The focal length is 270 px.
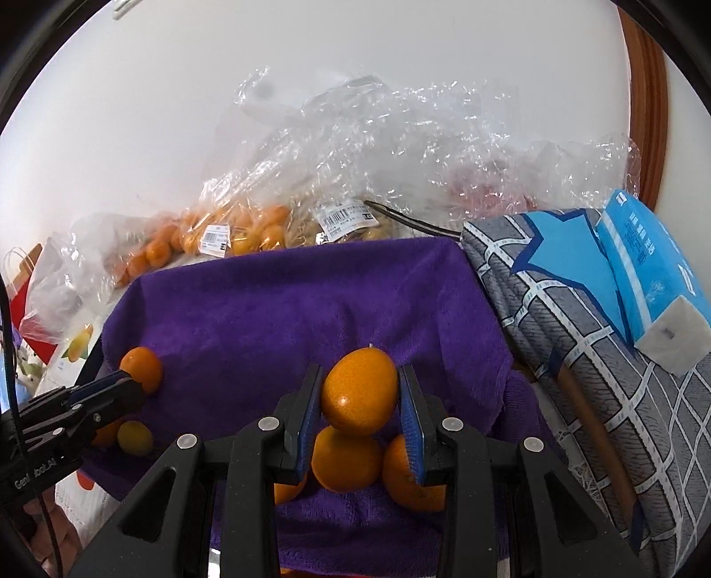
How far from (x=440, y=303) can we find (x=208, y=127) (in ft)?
1.24

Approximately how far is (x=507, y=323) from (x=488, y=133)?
0.24 m

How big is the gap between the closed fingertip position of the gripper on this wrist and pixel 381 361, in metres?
0.02

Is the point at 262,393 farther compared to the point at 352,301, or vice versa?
the point at 352,301

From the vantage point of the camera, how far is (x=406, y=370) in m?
0.11

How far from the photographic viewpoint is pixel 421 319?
180mm

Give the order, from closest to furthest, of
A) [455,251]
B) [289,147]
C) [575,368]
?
1. [575,368]
2. [455,251]
3. [289,147]

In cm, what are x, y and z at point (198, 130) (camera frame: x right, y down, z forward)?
(-23.3, -24.7, 28.3)

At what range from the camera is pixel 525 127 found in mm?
259

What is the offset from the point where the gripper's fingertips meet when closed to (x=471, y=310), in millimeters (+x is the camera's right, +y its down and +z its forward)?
(64, -32, 23)

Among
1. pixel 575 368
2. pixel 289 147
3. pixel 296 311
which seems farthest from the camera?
pixel 289 147

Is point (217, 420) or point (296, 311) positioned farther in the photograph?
point (296, 311)

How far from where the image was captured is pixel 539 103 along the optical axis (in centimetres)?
23.3

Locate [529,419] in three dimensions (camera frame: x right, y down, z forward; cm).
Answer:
(7.5, 5.2, 9.6)

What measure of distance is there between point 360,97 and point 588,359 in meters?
0.33

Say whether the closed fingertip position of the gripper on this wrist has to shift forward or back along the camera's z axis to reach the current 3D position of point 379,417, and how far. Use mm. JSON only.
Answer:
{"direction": "back", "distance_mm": 31}

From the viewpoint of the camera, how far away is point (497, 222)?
0.589ft

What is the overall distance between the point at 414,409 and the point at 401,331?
9.2cm

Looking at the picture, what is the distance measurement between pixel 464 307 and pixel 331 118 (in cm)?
26.6

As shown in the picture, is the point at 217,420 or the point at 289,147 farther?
the point at 289,147

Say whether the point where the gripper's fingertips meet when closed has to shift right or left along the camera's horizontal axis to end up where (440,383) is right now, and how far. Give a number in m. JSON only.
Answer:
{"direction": "right", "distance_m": 0.045}

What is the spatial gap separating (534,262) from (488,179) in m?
0.16

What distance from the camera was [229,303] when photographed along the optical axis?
0.23m

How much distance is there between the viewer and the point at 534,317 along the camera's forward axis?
0.13m

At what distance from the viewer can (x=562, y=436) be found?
112 mm

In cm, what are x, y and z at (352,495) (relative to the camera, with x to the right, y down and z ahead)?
(-0.4, 9.2, 10.7)

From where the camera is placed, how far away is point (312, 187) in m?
0.28
